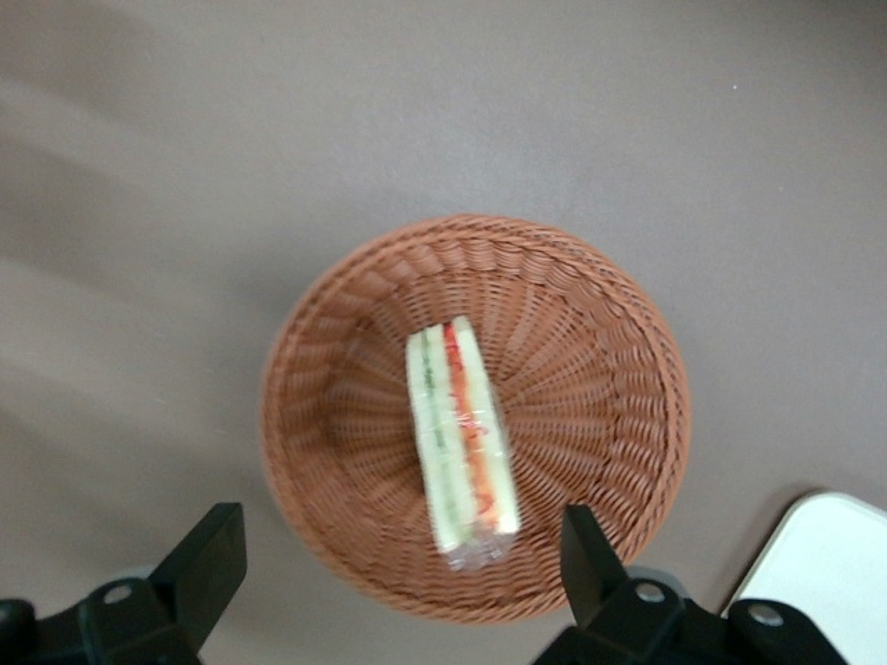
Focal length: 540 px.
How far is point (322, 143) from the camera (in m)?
0.386
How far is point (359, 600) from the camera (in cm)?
45.5
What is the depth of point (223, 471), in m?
0.435
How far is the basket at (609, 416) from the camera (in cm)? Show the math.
Actual span ~ 28.8 cm
Edge pixels: (299, 533), (649, 302)
Span in the image = sqrt((649 - 299)**2 + (533 - 302)**2) = 419 px
Distance = focal length * actual span / span in the image = 540 * 28.8 / 419 = 37.1 cm
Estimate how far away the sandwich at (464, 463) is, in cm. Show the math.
Actual span ~ 15.4 cm
Edge pixels: (438, 325), (484, 563)
Span in the image = sqrt((484 - 438)**2 + (563 - 325)**2) = 242 px
Distance = focal length * actual span / span in the image = 540 * 15.4 / 242 = 34.4 cm
